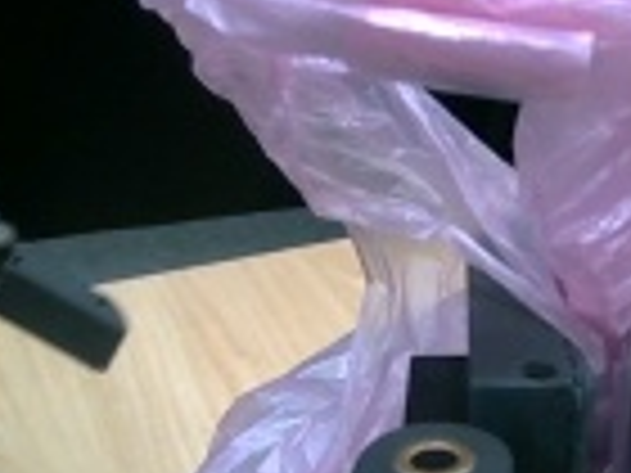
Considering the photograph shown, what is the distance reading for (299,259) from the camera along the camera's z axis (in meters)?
0.628

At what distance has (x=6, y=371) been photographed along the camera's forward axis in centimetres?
53.3

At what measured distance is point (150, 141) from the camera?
4.666 feet

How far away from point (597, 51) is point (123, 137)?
1.346m

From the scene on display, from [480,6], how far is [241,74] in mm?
27

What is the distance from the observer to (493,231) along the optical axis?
0.102m

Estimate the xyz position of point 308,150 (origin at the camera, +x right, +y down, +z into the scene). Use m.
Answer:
(0.000, -0.009, 0.109)

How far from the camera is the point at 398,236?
11.2cm

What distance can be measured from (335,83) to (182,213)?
1.423 metres

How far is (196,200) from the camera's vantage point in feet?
4.958

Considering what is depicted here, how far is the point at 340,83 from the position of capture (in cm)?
10.2

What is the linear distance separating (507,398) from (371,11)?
0.138ft

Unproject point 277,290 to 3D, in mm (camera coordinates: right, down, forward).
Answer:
(-20, 32, 600)

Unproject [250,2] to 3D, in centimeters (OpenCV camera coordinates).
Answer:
(-0.6, -2.4, 10.2)

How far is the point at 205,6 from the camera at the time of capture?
0.105 meters

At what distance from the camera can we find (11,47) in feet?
4.193

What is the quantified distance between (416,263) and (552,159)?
2.4 cm
